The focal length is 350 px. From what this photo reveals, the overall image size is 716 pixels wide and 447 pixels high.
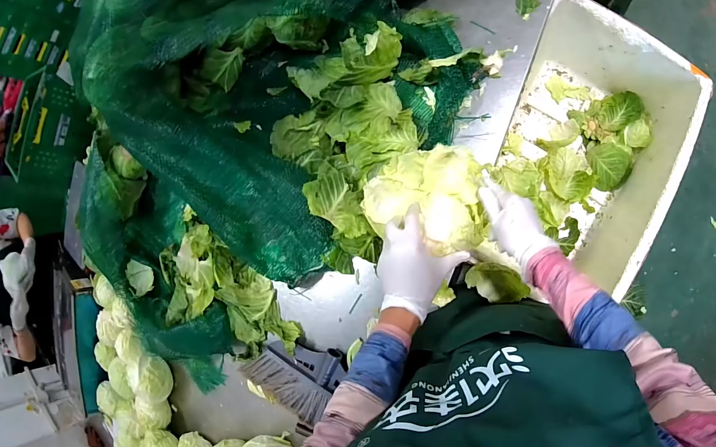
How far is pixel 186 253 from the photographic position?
698 mm

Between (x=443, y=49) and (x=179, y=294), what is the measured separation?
2.392 feet

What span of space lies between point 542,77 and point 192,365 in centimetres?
124.9

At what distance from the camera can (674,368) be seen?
211 mm

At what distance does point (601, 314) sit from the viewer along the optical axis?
30.1 centimetres

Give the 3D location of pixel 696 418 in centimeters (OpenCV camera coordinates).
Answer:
(25.4, 15.7, 14.5)

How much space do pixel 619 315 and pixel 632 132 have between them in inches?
28.65

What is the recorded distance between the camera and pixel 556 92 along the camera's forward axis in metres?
0.87

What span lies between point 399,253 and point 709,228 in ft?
4.70

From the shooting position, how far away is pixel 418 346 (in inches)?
16.97

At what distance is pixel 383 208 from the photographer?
550 mm

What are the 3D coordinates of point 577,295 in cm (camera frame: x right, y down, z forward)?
(24.1, 8.0, 33.0)

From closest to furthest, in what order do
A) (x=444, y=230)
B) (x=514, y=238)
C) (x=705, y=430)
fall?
(x=705, y=430) → (x=514, y=238) → (x=444, y=230)

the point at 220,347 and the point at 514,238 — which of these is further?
the point at 220,347

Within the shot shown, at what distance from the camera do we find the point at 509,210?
433 millimetres

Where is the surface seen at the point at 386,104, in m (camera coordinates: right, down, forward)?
(0.040, -0.195, 0.554)

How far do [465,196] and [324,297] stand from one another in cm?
30.8

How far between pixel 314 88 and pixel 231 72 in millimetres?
229

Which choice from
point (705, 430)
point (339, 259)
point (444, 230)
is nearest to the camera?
point (705, 430)

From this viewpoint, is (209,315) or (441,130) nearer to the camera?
(441,130)

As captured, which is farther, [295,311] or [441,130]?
[295,311]

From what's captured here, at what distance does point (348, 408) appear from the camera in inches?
13.44

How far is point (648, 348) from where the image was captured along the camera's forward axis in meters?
0.24
